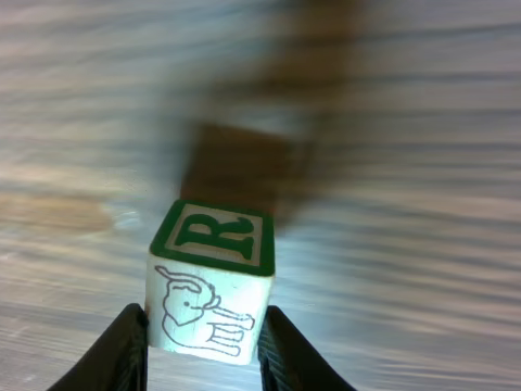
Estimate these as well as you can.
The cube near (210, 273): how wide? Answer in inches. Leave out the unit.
1.1
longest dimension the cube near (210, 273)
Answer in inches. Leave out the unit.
1.6
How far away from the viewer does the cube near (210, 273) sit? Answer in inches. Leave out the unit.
3.1
